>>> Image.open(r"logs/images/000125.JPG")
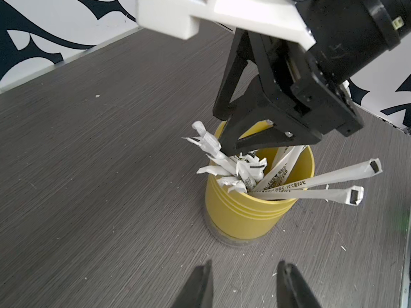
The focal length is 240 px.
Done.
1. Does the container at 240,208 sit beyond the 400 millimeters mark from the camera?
No
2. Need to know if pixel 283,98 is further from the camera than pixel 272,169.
No
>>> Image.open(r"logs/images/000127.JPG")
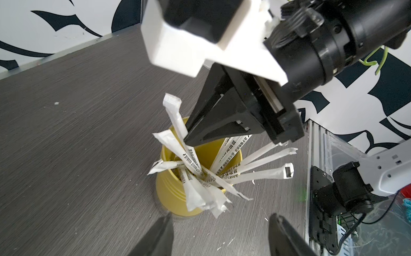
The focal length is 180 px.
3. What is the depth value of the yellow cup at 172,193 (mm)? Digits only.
246
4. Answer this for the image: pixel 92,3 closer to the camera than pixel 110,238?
No
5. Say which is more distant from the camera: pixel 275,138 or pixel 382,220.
pixel 382,220
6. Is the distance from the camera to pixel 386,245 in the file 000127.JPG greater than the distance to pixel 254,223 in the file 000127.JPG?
Yes
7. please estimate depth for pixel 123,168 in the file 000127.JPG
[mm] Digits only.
354
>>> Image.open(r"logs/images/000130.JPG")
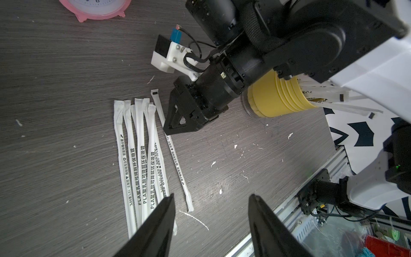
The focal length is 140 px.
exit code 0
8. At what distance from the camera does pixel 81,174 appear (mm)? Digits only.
215
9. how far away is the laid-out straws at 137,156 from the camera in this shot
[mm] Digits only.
249
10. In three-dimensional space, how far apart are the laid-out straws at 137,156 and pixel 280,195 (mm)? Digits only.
393
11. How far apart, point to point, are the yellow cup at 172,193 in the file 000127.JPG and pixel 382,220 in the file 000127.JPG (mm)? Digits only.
633
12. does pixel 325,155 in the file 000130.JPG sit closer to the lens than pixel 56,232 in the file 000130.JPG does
No
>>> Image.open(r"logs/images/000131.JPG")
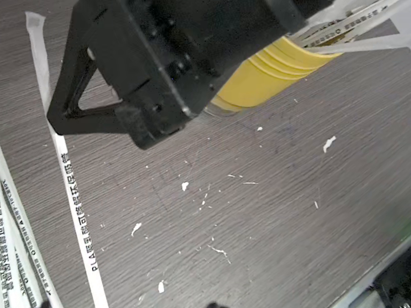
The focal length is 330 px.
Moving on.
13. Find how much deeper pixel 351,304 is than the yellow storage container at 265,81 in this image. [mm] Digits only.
109
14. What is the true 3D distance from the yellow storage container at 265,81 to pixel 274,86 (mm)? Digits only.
12
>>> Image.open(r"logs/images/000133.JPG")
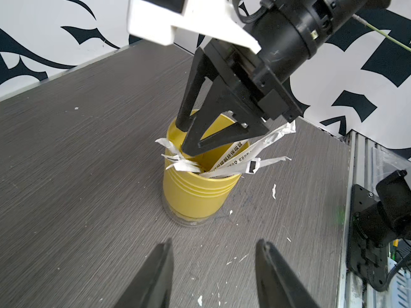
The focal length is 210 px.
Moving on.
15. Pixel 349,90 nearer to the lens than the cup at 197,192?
No
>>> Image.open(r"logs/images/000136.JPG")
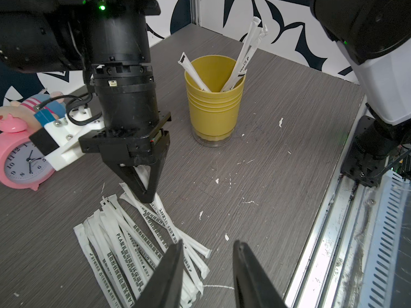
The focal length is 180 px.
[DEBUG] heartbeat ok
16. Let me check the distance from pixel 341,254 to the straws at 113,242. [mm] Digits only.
391
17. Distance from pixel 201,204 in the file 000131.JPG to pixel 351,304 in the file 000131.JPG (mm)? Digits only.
217
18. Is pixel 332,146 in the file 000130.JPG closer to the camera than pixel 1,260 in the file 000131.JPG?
No
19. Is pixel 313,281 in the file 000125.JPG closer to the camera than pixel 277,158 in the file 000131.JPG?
Yes
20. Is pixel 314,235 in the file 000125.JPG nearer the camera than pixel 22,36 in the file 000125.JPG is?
Yes
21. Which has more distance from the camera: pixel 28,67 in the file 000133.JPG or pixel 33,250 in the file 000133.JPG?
pixel 28,67 in the file 000133.JPG
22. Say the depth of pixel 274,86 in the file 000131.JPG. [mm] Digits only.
359
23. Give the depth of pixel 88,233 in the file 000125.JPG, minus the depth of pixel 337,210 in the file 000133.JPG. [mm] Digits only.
-121
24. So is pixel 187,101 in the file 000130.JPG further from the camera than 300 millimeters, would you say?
No
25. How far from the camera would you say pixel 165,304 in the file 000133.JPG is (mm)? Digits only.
88
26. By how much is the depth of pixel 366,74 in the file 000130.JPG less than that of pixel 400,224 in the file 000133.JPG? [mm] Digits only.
229
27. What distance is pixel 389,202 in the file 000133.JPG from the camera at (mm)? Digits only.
366
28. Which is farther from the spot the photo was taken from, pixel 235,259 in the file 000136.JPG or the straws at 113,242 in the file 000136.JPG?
straws at 113,242 in the file 000136.JPG
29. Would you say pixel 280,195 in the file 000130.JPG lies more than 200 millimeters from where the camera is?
Yes
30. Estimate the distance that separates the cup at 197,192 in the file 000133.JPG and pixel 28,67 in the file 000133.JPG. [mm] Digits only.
483
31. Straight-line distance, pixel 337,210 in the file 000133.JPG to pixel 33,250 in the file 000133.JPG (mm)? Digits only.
552
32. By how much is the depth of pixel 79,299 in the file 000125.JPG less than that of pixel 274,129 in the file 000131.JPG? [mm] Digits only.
171
